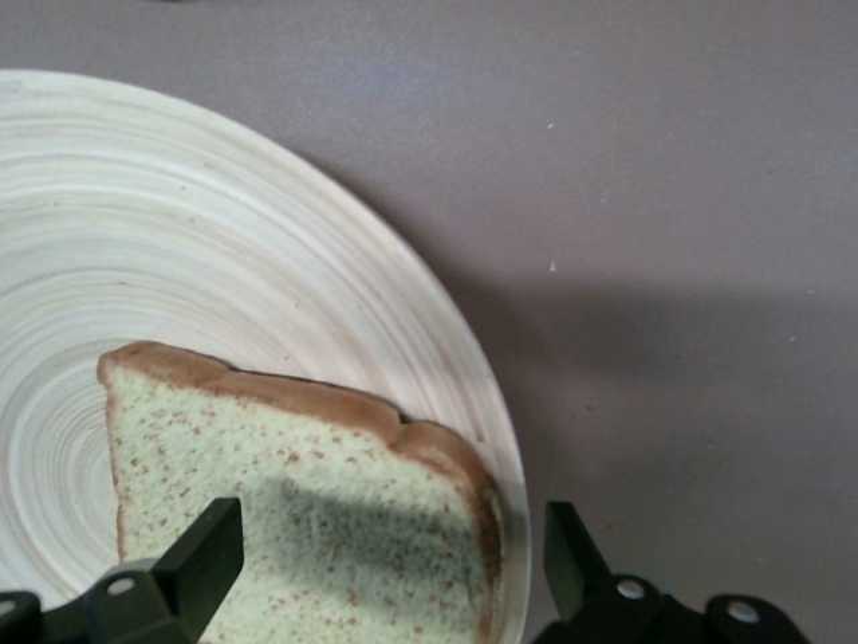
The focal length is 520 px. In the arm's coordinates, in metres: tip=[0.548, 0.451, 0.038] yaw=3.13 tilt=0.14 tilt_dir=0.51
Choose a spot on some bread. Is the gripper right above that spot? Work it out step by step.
Bread: pixel (370, 509)
Going straight down, the gripper lands at: (398, 513)
Error right in the picture ≈ -0.007 m
Error up in the picture ≈ 0.006 m
Picture right, in the arm's axes = (cos(yaw), sin(yaw)) = (cos(3.13), sin(3.13)) = (-1.000, 0.012)
Picture up, in the arm's axes = (-sin(yaw), cos(yaw)) = (-0.012, -1.000)
Move = error right * picture right + error up * picture up = -0.007 * (-1.000, 0.012) + 0.006 * (-0.012, -1.000) = (0.007, -0.006) m
New position = tip + move = (0.548, 0.451) + (0.007, -0.006) = (0.555, 0.445) m
Distance to move = sqrt(0.007^2 + (-0.006)^2) = 0.009 m
Lined up (within 0.02 m)? 0.009 < 0.02, so yes
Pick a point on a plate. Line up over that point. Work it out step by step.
Plate: pixel (158, 222)
Going straight down, the gripper lands at: (398, 513)
Error right in the picture ≈ -0.079 m
Error up in the picture ≈ 0.092 m
Picture right, in the arm's axes = (cos(yaw), sin(yaw)) = (cos(3.13), sin(3.13)) = (-1.000, 0.012)
Picture up, in the arm's axes = (-sin(yaw), cos(yaw)) = (-0.012, -1.000)
Move = error right * picture right + error up * picture up = -0.079 * (-1.000, 0.012) + 0.092 * (-0.012, -1.000) = (0.078, -0.093) m
New position = tip + move = (0.548, 0.451) + (0.078, -0.093) = (0.626, 0.358) m
Distance to move = sqrt(0.078^2 + (-0.093)^2) = 0.121 m
Lined up to begin with (within 0.02 m)? 0.121 >= 0.02, so no
